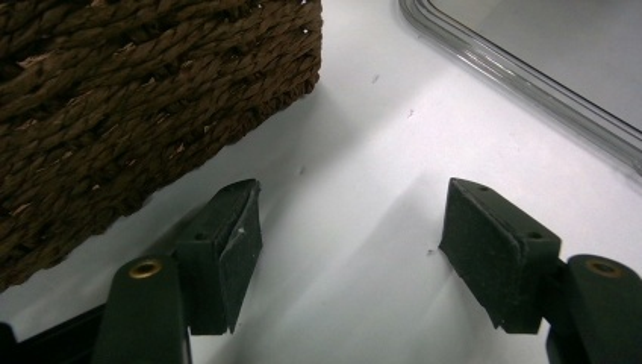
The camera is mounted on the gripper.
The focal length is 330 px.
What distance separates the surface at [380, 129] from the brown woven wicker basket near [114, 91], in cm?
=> around 8.7 centimeters
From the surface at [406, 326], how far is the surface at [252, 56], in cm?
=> around 9.2 centimeters
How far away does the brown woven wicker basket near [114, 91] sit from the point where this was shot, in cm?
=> around 8.0 centimeters
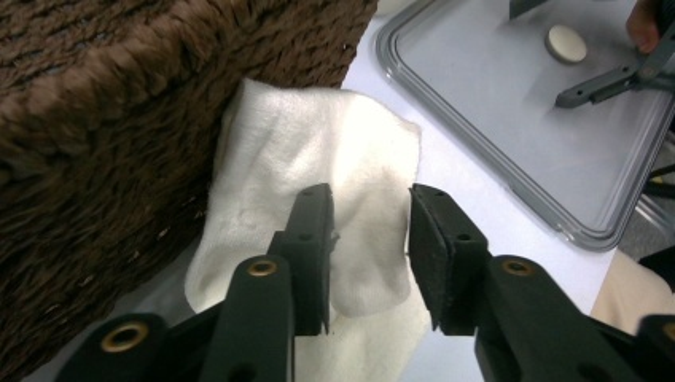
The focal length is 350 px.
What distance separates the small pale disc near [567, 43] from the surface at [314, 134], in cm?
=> around 28.2 centimeters
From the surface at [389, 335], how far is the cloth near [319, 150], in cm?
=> around 11.0 centimeters
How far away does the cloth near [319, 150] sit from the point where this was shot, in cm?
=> around 9.4 centimeters
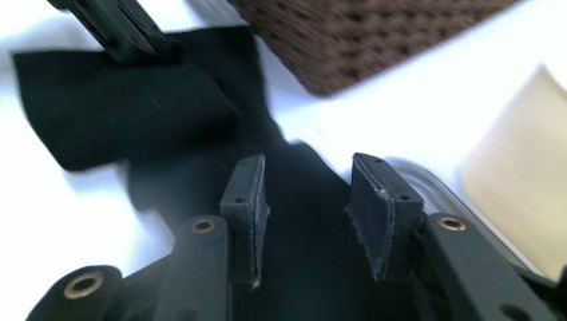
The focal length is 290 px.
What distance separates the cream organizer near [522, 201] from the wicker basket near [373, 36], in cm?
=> around 11.1 centimeters
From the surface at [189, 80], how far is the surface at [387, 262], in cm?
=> around 11.9 centimeters
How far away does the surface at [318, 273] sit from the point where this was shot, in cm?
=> around 10.9 centimeters
